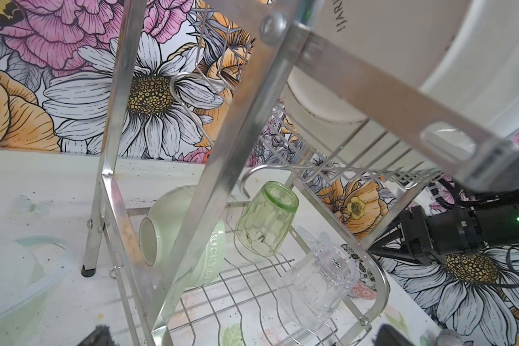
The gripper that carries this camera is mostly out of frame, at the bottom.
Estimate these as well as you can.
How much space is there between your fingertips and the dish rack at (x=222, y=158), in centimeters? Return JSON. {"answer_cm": 6.9}
